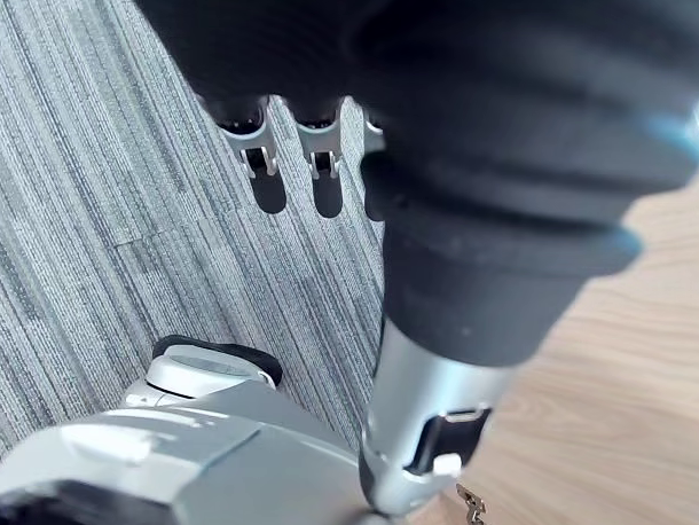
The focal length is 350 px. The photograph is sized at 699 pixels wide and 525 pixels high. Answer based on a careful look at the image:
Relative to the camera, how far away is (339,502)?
95 mm

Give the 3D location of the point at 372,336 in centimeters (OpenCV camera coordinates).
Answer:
(4.7, 14.5, 67.4)

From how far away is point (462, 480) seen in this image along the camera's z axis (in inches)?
20.93

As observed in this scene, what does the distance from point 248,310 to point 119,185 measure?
26.3 centimetres

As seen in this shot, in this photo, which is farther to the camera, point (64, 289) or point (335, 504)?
point (64, 289)

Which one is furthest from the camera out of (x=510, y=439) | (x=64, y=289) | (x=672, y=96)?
(x=64, y=289)

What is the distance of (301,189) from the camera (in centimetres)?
65.3

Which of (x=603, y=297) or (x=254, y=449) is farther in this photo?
(x=603, y=297)

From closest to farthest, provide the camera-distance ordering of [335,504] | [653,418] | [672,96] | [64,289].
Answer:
[672,96] < [335,504] < [653,418] < [64,289]

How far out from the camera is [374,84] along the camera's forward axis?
2.05 inches

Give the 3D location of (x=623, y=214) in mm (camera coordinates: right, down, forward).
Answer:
(40, -7, 50)

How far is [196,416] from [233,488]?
1.74 inches

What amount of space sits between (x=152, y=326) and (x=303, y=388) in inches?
10.14

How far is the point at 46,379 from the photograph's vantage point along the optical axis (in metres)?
0.475

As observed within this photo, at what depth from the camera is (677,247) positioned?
0.789 ft

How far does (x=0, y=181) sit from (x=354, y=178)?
525mm

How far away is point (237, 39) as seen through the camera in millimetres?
70

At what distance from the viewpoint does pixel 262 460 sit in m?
0.107

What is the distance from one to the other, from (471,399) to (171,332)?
0.563 m

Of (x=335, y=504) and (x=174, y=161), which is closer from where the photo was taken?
(x=335, y=504)

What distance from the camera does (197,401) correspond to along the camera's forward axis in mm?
186

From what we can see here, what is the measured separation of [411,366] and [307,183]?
0.624 m

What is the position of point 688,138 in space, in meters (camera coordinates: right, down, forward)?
(0.043, -0.016, 0.043)
